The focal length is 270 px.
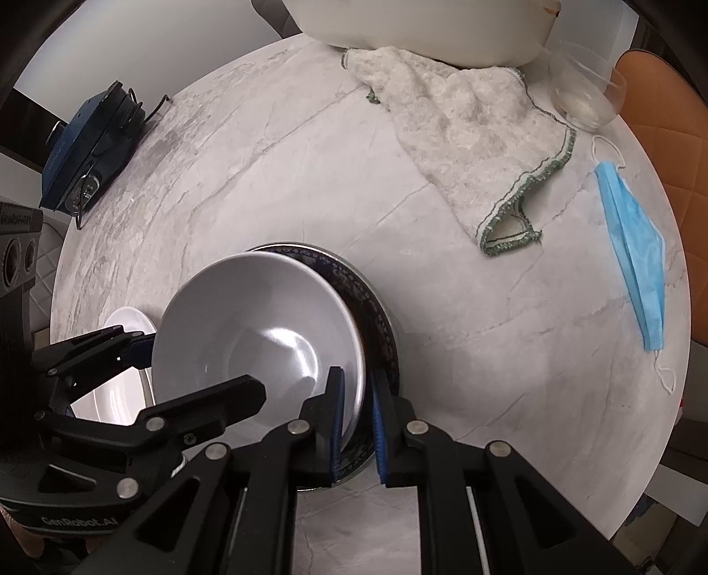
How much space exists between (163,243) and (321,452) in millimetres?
310

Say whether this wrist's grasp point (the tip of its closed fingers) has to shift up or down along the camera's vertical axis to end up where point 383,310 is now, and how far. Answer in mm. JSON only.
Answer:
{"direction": "up", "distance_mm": 35}

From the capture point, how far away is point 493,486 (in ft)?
0.170

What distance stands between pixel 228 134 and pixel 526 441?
0.437m

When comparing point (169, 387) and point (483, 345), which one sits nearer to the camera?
point (169, 387)

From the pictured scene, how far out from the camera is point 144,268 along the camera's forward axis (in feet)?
0.855

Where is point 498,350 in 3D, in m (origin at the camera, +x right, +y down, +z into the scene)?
(0.096, 0.030, 0.162)

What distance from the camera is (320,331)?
13.9cm

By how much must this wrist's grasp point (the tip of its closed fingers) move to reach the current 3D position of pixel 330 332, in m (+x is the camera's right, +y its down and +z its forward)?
(-0.013, -0.023, 0.004)

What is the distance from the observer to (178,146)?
294mm

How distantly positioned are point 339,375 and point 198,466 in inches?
2.59

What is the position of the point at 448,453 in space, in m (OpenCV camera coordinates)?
(0.026, 0.041, 0.065)

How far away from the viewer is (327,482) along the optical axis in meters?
0.064

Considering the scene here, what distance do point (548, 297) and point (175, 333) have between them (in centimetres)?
24.0

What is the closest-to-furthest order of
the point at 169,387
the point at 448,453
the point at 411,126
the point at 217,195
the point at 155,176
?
the point at 448,453, the point at 169,387, the point at 411,126, the point at 217,195, the point at 155,176

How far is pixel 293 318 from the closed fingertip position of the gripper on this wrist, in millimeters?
48

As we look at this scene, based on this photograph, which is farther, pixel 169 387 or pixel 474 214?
pixel 474 214

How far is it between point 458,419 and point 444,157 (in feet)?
0.613

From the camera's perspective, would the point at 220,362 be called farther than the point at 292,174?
No

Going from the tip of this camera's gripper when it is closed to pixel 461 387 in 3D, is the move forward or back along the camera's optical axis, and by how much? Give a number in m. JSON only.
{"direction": "forward", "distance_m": 0.036}

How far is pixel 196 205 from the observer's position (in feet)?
0.825

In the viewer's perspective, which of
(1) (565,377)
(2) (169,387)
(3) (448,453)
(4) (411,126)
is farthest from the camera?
(4) (411,126)

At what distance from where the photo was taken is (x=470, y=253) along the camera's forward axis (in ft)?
0.580

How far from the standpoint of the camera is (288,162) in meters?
0.228

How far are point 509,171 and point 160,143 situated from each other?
518 mm

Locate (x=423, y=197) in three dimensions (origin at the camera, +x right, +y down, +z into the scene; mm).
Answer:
(52, -83, 191)

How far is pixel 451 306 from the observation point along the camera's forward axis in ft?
0.573
